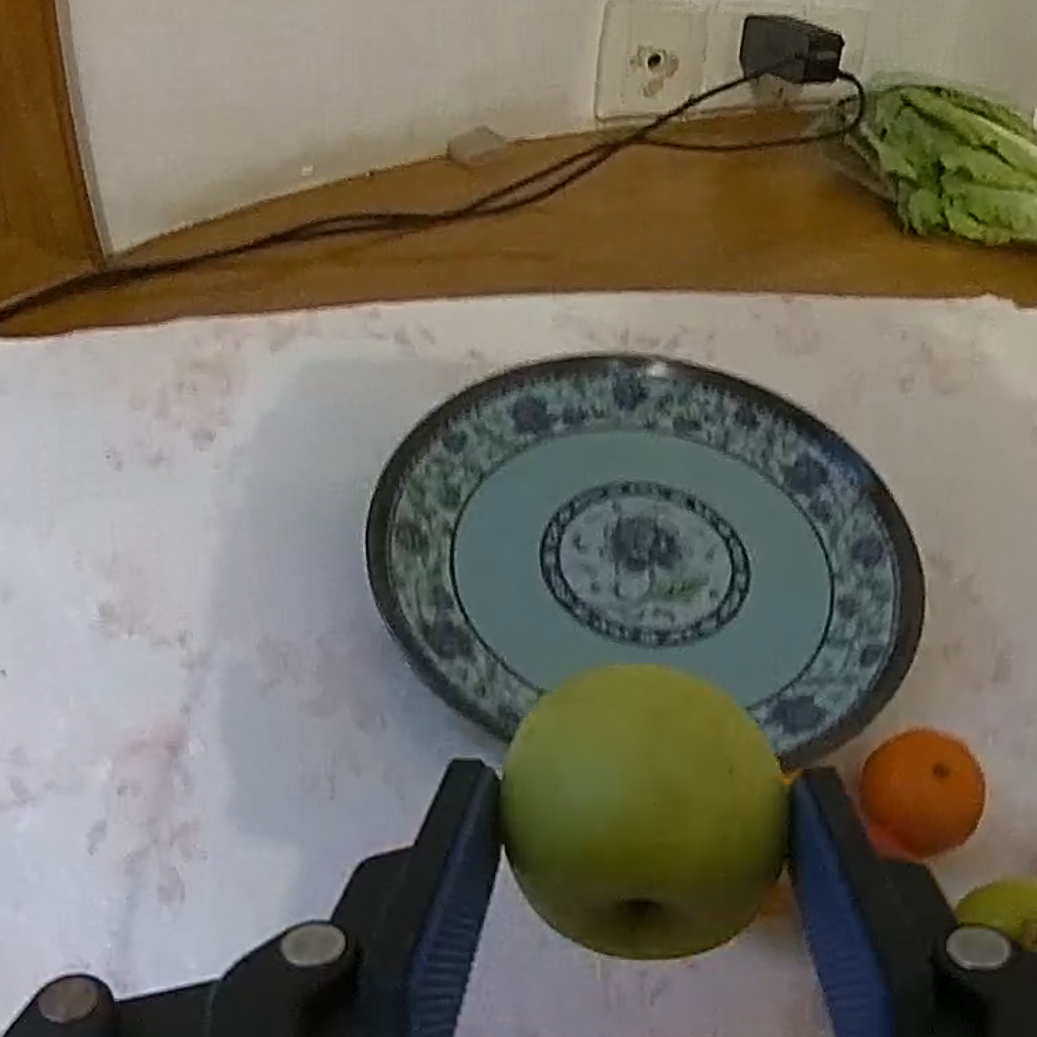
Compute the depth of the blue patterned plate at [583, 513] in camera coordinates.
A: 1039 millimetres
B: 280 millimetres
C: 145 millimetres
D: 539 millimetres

B

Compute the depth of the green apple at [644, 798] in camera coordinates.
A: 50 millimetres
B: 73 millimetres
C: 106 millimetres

C

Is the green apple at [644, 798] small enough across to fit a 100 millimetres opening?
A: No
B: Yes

B

